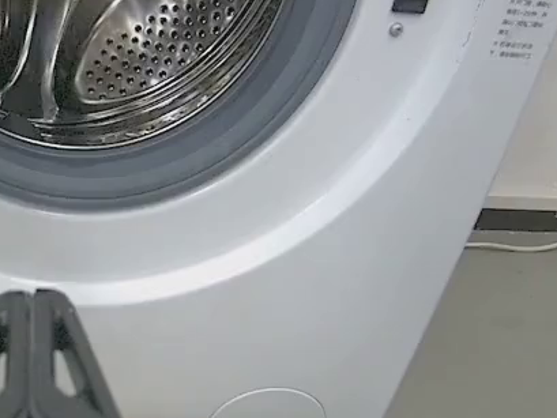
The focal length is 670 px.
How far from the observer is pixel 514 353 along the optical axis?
1024mm

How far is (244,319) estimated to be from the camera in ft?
1.881

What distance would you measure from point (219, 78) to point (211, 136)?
0.050m

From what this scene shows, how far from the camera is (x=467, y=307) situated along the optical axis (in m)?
1.105

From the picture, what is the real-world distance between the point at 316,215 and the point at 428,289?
0.123 m

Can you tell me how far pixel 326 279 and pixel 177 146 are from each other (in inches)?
6.44

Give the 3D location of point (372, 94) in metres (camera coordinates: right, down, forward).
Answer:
(0.061, -0.079, 0.523)

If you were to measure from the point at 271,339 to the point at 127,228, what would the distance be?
0.164m

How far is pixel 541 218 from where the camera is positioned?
1337 mm

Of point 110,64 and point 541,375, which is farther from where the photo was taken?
point 541,375

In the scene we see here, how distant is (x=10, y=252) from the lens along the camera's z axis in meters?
0.500

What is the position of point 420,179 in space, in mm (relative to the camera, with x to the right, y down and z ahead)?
(97, -20, 546)

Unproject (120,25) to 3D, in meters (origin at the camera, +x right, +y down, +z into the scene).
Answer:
(-0.181, -0.218, 0.791)

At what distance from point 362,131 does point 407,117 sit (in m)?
0.030

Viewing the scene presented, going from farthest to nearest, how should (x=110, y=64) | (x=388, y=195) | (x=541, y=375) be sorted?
(x=541, y=375) > (x=110, y=64) > (x=388, y=195)

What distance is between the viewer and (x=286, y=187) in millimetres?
542

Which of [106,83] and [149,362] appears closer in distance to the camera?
[149,362]

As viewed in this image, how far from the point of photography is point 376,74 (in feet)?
1.696

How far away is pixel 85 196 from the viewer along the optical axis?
0.501 metres

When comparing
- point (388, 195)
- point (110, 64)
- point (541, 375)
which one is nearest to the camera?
point (388, 195)

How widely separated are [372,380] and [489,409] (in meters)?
0.318

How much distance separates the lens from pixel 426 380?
3.059ft
